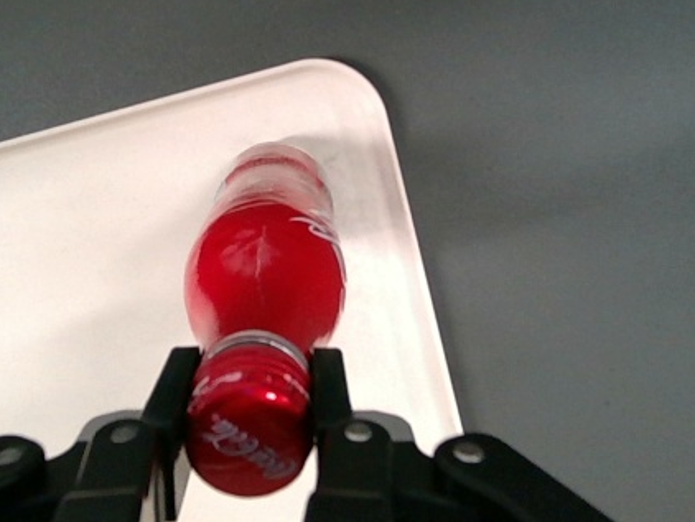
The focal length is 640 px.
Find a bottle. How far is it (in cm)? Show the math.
Position in the image: (262, 257)
Opposite edges: (190, 321), (336, 321)
Size in pixels = 336 - 190 = 146 px
True size: about 4.0 cm
Distance = focal length * true size / size in pixels = 640 * 4.0 / 146 = 17.5 cm
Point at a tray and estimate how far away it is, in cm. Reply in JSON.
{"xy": [0, 297], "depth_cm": 32.4}
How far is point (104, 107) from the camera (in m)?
0.303
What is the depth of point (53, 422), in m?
0.334
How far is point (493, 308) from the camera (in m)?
0.307
